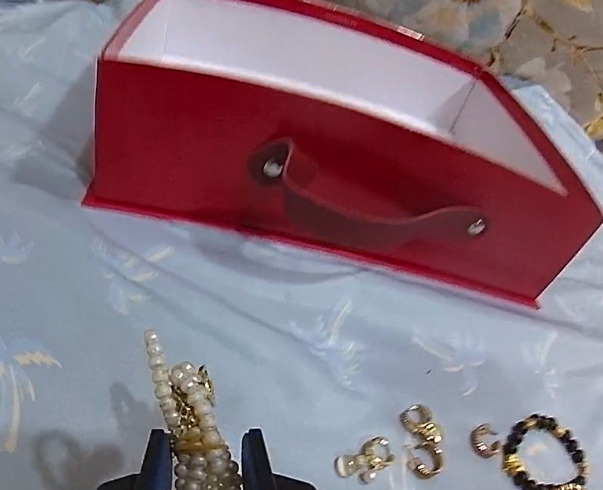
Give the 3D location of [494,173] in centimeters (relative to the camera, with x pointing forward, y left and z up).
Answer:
(25.1, -11.1, 4.3)

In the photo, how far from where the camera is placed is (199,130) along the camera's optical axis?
0.23 metres

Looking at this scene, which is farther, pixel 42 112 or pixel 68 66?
pixel 68 66

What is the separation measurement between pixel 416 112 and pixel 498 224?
0.24m

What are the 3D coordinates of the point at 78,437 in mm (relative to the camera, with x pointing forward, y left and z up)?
(154, 84, -73)

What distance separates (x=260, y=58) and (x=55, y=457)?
39.8cm

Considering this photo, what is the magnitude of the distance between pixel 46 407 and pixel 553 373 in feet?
0.99

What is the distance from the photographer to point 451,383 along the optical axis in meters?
0.24

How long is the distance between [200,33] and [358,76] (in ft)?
0.52

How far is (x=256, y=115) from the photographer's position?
0.22m

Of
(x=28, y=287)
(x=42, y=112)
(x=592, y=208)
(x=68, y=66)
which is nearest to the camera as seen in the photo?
(x=28, y=287)

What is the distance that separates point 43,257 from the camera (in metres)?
0.21

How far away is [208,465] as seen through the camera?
0.356 feet

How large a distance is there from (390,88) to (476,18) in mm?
243

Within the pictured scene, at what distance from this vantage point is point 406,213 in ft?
0.88

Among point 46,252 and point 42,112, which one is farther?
point 42,112

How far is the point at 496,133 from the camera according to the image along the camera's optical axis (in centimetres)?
42.2

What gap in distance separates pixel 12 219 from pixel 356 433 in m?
0.21

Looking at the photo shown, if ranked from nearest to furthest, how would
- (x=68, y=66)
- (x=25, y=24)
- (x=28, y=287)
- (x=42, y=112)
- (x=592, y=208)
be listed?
(x=28, y=287)
(x=592, y=208)
(x=42, y=112)
(x=68, y=66)
(x=25, y=24)

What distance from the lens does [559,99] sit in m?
0.66

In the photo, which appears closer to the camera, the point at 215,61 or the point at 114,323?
the point at 114,323

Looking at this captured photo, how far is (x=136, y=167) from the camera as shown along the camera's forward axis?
0.24 meters

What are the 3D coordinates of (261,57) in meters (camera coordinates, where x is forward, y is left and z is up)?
(0.436, 0.032, 0.185)
